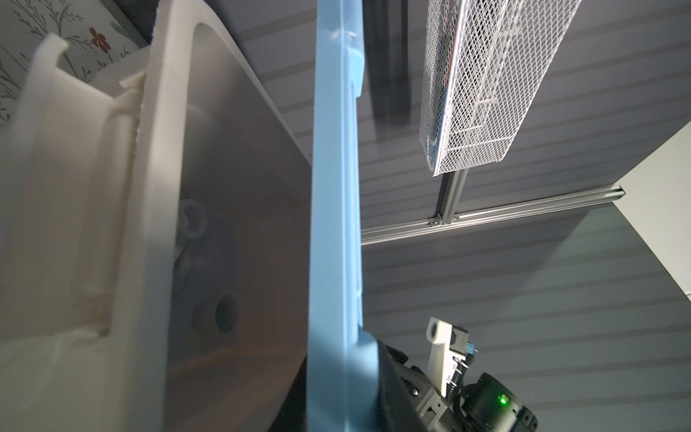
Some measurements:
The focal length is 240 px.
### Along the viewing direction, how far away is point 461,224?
Approximately 0.76m.

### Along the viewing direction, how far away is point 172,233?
Approximately 0.10m.

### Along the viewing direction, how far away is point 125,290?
Approximately 0.09m.

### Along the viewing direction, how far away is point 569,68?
Approximately 0.40m.

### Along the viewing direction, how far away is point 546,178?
Approximately 0.64m.

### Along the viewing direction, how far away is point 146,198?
Approximately 0.10m.

